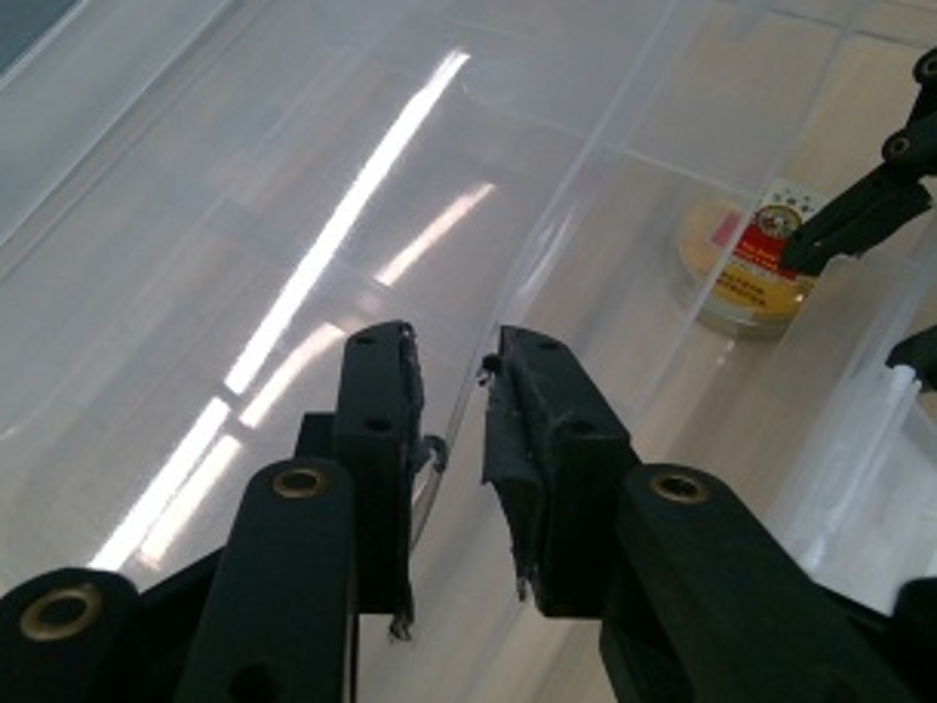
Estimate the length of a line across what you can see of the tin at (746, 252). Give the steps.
Real size ≈ 6.1 cm
Edges: (734, 336), (753, 205)
Apparent size = √((753 - 734)² + (336 - 205)²) = 132 px
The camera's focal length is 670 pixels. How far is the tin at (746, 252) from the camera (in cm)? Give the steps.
Distance from the camera = focal length × real size / apparent size = 670 × 6.1 / 132 = 31.0 cm
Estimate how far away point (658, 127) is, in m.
0.332
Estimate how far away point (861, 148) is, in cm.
32.2
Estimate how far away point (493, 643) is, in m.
0.251
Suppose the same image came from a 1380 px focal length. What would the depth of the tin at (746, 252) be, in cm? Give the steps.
Distance from the camera = focal length × real size / apparent size = 1380 × 6.1 / 132 = 63.8 cm
